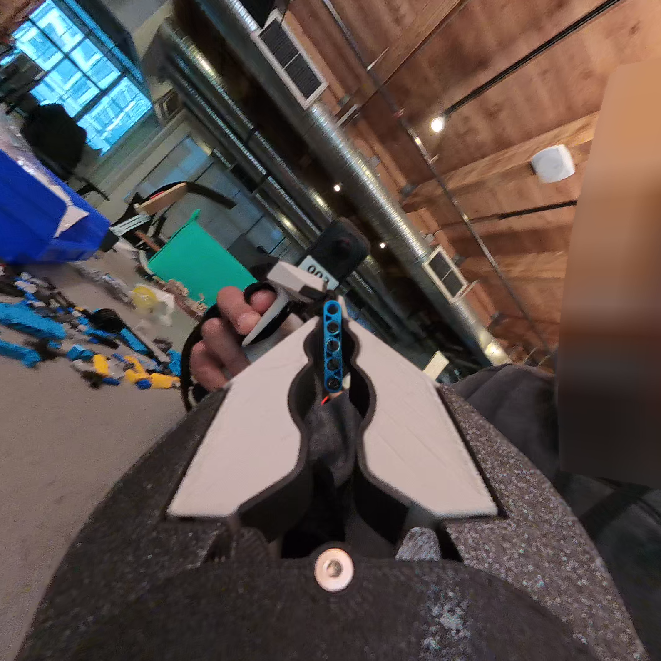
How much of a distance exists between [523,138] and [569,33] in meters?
0.856

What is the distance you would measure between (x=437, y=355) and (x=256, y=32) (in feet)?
12.547

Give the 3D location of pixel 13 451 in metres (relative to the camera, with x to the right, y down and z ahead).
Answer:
(-0.182, 0.071, 0.193)

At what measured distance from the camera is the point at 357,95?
3584mm

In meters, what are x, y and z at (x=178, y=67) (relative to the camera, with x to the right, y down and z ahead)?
(-2.172, -3.762, 5.196)

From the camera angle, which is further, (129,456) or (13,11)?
(13,11)

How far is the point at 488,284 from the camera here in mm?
4729

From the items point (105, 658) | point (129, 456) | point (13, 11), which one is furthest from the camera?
point (13, 11)

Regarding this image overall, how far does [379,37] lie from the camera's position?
324.7cm

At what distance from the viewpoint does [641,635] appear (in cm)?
18.8

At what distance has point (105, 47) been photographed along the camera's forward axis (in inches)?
197.11

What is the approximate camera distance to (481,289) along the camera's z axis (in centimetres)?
495.4

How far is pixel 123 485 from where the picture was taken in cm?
6.7

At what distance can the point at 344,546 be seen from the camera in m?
0.329

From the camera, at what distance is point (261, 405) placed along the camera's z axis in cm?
8.7

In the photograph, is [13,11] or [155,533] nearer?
[155,533]

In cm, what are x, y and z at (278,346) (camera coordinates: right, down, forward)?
(-1.7, 0.6, 11.4)

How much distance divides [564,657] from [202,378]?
0.826 feet

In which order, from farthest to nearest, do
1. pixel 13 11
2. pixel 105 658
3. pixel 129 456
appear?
pixel 13 11
pixel 129 456
pixel 105 658

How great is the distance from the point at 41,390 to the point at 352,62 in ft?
14.258

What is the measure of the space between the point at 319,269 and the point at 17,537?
0.263 m

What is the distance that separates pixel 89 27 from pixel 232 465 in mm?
6978

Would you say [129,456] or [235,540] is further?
[129,456]
